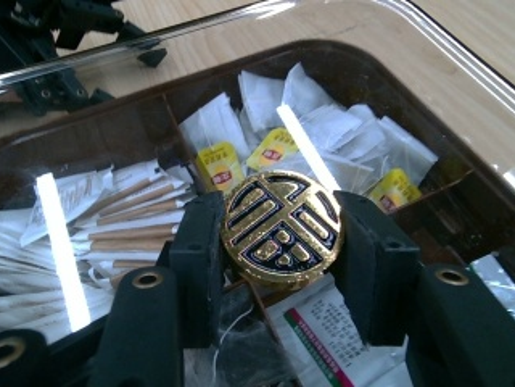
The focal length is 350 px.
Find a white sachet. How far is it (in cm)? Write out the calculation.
Position in the image: (261, 87)
Edge pixels: (243, 101), (280, 101)
Size in pixels = 280 - 243 = 37 px
True size ≈ 2.4 cm
Distance = focal length * true size / size in pixels = 350 * 2.4 / 37 = 22.7 cm
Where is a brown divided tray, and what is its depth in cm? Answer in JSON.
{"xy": [469, 220], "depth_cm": 18.6}
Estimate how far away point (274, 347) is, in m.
0.13
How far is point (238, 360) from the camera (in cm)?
13.2
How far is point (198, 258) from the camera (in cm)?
7.1
